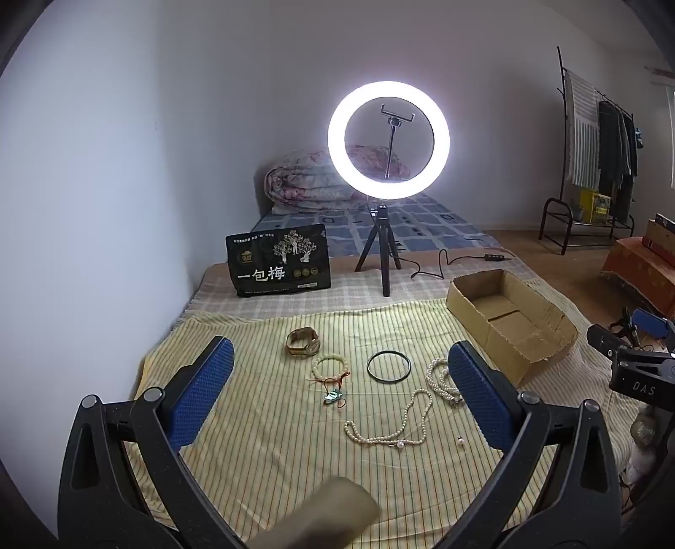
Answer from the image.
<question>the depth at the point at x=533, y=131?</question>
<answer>149.8cm</answer>
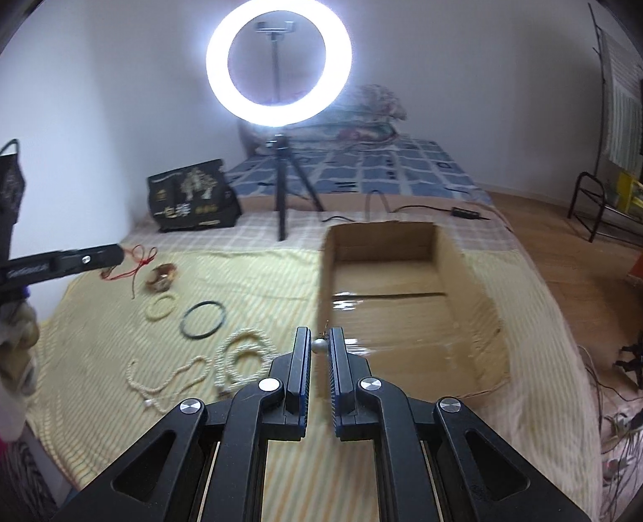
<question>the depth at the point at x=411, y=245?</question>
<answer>37.1cm</answer>
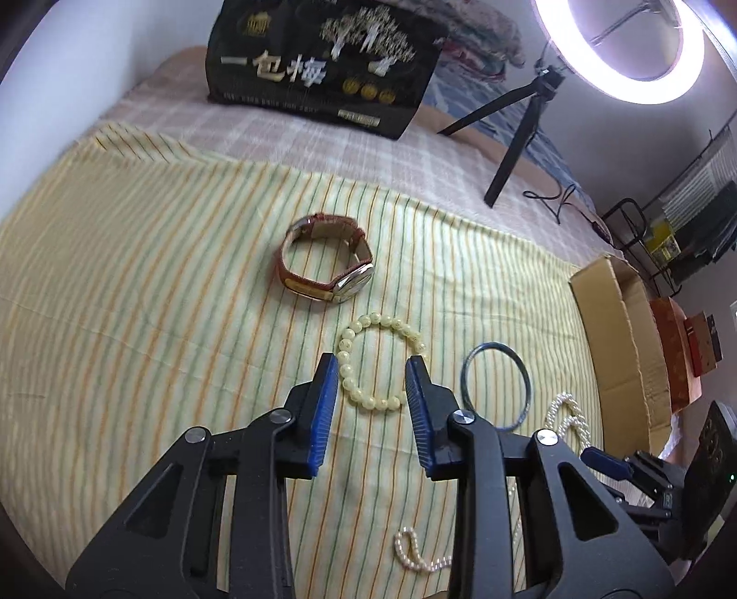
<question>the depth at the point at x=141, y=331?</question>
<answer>11.7cm</answer>
